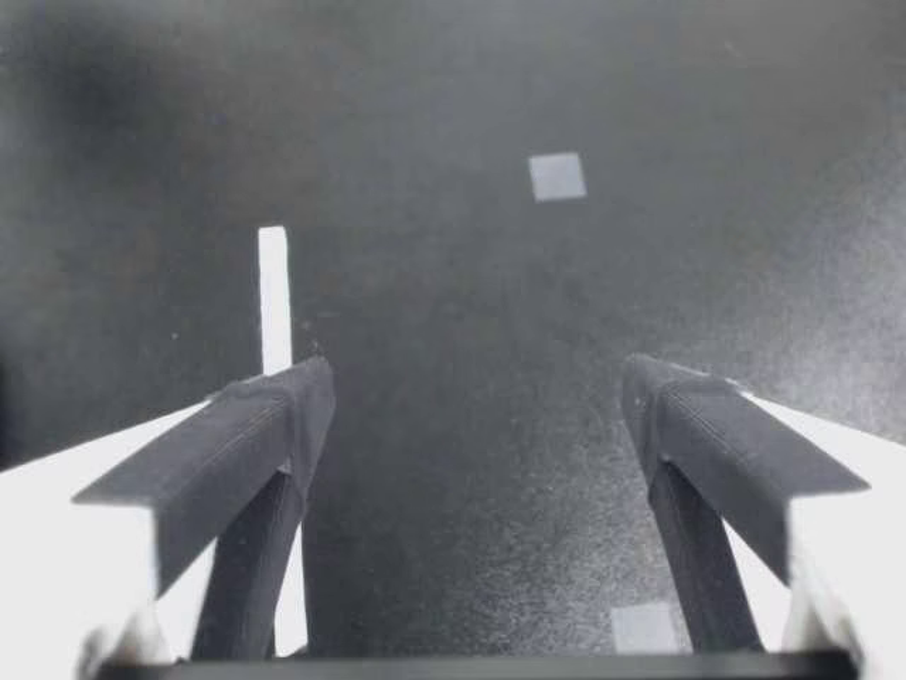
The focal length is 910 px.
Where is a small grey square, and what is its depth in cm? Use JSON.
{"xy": [558, 180], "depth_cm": 32.9}
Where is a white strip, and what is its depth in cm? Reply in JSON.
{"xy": [272, 237], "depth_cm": 32.0}
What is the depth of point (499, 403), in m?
0.299
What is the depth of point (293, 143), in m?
0.334
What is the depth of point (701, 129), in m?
0.337
